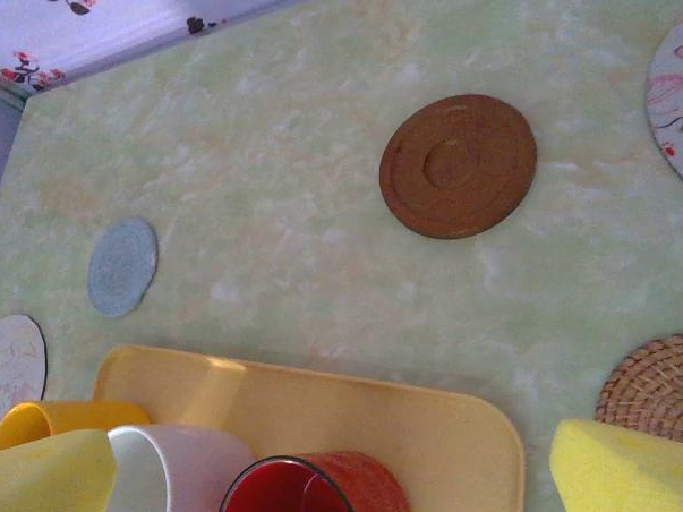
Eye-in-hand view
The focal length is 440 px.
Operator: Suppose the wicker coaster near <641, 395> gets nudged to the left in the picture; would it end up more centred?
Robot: Yes.
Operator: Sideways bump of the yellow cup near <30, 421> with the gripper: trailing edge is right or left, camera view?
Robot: Right.
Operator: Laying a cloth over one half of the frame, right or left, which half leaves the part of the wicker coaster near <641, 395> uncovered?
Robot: Left.
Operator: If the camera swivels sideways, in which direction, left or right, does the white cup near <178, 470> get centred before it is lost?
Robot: Left.
